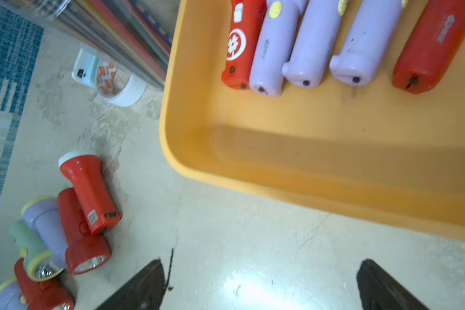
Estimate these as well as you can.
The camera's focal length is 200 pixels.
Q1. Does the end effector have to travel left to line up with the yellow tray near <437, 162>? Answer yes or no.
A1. no

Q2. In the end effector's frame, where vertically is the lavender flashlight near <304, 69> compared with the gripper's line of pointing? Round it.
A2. 7 cm up

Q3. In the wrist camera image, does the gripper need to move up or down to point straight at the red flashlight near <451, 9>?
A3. up

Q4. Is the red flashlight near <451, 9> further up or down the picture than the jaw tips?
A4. up

